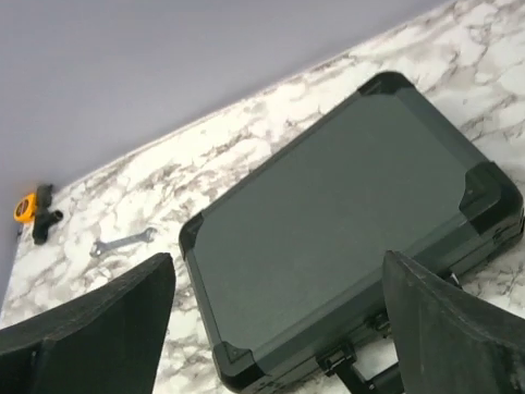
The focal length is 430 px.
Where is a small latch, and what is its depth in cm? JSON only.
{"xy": [343, 355], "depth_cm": 41.4}
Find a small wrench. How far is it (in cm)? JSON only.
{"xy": [99, 247], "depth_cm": 74.0}
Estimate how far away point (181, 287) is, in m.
0.610
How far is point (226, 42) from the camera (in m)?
0.623
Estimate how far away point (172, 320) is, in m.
0.593
